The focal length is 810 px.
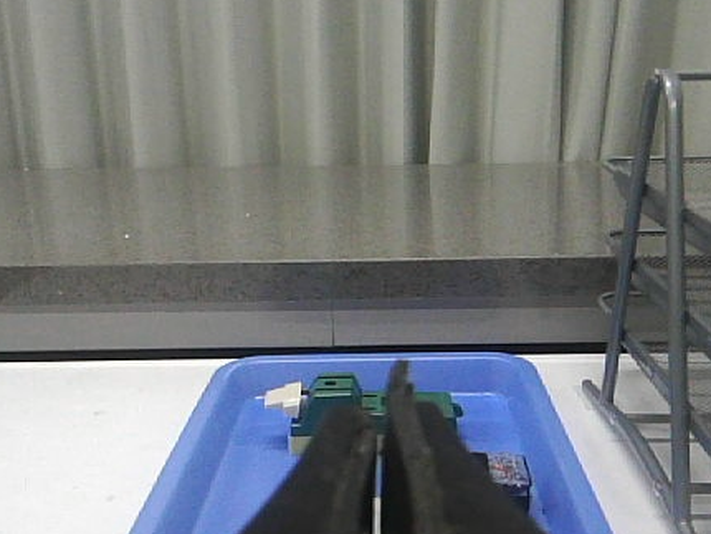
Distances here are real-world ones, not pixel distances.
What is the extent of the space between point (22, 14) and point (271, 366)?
0.877 metres

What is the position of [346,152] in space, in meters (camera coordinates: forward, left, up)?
(1.306, 0.014, 0.184)

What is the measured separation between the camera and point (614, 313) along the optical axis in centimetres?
59.4

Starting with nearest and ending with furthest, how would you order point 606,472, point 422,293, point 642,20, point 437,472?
point 437,472, point 606,472, point 422,293, point 642,20

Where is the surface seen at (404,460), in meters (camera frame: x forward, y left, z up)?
(0.102, -0.006, -0.024)

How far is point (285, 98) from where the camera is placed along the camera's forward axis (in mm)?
1292

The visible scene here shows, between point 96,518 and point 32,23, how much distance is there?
3.171 ft

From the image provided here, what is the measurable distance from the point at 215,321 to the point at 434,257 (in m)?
0.215

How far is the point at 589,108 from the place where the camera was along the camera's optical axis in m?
1.256

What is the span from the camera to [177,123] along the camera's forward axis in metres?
1.313

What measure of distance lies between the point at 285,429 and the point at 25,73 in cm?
93.4

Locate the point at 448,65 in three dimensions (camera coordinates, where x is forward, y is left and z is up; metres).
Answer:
(1.246, -0.144, 0.310)

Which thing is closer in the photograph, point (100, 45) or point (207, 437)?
point (207, 437)

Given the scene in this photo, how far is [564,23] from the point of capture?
1236 millimetres

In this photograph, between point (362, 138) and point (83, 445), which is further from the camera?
point (362, 138)

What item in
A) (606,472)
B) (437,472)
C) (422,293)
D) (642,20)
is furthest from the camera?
(642,20)

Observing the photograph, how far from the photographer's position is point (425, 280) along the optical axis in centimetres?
74.5

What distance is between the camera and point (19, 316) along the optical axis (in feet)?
2.541

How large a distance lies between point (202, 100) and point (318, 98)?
0.618 ft

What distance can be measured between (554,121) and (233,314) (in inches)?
28.16

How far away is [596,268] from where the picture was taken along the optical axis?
0.732 metres

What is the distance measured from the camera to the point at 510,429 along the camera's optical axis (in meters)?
0.610

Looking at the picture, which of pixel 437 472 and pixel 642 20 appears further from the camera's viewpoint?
pixel 642 20
